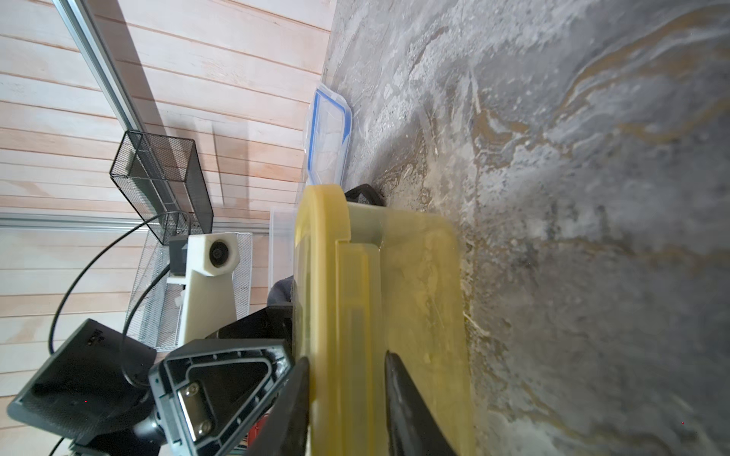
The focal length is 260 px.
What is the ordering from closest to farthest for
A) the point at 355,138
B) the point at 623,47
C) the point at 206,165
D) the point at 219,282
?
the point at 623,47 → the point at 219,282 → the point at 355,138 → the point at 206,165

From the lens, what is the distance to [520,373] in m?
0.100

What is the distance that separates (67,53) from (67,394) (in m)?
0.577

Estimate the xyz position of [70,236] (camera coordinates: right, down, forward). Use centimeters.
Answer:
(-88.5, 3.7, 80.6)

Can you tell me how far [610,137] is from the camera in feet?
0.246

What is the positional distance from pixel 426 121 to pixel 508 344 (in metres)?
0.124

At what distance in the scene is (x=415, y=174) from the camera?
0.573 ft

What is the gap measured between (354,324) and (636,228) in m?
0.084

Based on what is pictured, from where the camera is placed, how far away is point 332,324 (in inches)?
3.36

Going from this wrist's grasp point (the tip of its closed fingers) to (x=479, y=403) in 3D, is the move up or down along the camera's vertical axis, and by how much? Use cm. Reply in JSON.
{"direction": "down", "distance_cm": 2.7}

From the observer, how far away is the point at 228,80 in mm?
531

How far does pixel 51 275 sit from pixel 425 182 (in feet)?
3.658

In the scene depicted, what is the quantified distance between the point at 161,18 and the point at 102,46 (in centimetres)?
10.6

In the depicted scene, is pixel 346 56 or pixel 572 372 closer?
pixel 572 372

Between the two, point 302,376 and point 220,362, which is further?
point 220,362

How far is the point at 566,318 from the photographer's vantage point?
0.279 feet

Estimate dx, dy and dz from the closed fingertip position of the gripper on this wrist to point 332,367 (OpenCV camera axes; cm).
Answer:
(-0.7, -0.8, -1.3)

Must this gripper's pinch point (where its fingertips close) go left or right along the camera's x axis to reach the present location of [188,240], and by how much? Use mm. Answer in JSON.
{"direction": "left", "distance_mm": 128}

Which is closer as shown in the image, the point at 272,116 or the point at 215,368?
the point at 215,368

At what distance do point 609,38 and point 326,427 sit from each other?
5.48 inches

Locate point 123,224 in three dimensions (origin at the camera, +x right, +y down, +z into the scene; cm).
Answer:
(-77.3, -0.2, 87.1)

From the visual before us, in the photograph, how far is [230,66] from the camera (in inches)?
19.90

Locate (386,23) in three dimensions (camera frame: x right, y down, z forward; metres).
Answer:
(0.032, -0.164, 0.223)

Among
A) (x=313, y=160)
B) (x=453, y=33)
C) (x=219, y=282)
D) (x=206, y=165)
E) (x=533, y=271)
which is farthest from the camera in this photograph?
(x=206, y=165)

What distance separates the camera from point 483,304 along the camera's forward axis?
0.386 feet

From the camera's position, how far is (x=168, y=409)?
15.6 cm

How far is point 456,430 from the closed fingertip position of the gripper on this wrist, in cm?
6.8
